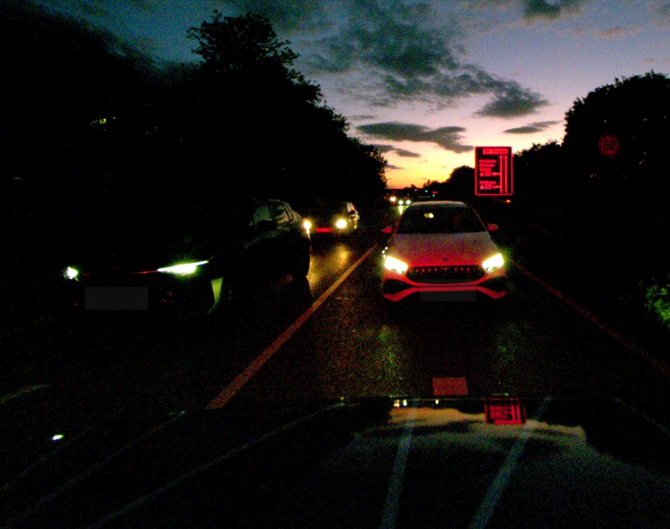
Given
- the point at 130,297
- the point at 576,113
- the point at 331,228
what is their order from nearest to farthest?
the point at 130,297
the point at 331,228
the point at 576,113

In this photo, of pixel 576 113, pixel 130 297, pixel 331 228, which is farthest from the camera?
pixel 576 113

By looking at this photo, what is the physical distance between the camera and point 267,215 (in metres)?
7.03

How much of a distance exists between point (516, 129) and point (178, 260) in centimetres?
2376

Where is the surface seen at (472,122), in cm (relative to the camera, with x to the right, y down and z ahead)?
(895, -916, 2337)

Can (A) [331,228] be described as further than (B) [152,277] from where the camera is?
Yes

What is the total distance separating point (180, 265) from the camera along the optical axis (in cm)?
506

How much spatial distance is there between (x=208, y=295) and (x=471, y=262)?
3203 mm

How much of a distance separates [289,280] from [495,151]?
2122 centimetres

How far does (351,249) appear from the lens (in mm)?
13068

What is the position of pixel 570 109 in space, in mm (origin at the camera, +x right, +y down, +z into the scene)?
(23694, -15315, 33920)

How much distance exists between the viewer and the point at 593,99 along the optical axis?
31212mm

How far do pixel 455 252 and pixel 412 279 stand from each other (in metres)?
0.84

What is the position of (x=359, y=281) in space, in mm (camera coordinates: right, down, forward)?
(560, 338, 8160)

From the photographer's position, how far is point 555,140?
161 ft

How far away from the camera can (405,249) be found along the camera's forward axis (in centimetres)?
578

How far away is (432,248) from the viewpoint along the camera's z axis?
18.5ft

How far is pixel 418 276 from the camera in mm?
4959

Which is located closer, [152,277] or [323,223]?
[152,277]

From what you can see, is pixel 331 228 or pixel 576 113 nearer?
pixel 331 228

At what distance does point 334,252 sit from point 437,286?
750cm

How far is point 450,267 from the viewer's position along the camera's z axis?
16.3 feet

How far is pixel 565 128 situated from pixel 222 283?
139 ft
